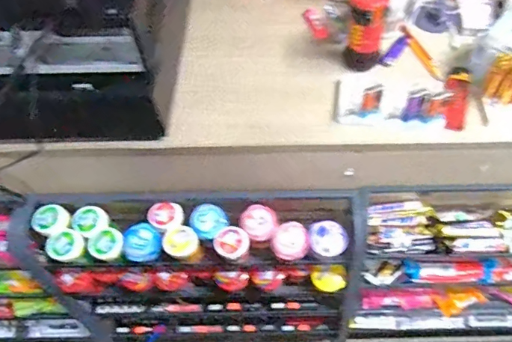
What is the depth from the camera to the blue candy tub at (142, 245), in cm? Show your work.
Edges: (142, 222), (142, 263)
Actual size across the view ≈ 7.3 cm
Apparent size = 263 − 222 = 41 px
Focal length ≈ 450 px
Distance = focal length × actual size / apparent size = 450 × 7.3 / 41 = 80.1 cm
